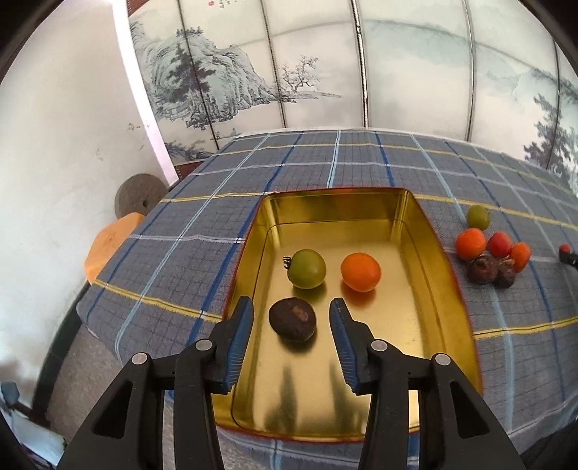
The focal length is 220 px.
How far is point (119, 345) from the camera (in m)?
0.186
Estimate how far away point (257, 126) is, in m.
1.171
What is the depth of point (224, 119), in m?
1.180
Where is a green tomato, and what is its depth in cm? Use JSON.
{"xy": [306, 268], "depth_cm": 19.5}
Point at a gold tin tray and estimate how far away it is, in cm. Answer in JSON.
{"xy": [289, 392], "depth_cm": 14.7}
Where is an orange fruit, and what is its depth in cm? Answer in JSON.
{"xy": [360, 270], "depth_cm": 18.6}
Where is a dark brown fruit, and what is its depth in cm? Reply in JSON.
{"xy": [292, 317], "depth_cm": 16.3}
